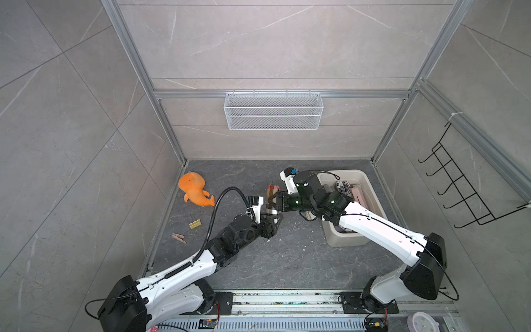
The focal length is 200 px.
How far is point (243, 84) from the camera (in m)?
0.908
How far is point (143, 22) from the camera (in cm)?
73.8
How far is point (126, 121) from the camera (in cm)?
78.7
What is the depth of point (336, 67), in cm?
86.7
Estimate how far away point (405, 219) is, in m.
1.026
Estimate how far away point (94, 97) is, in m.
0.644
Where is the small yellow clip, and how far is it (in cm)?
(197, 223), 95.3 cm
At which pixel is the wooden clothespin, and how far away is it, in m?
(180, 237), 0.912 m
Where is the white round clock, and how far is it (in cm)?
(417, 322), 70.1 cm
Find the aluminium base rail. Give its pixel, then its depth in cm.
(255, 310), 74.6 cm
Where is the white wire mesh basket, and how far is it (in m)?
(238, 106), 0.938 m
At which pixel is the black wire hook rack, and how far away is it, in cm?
(470, 197), 64.2 cm
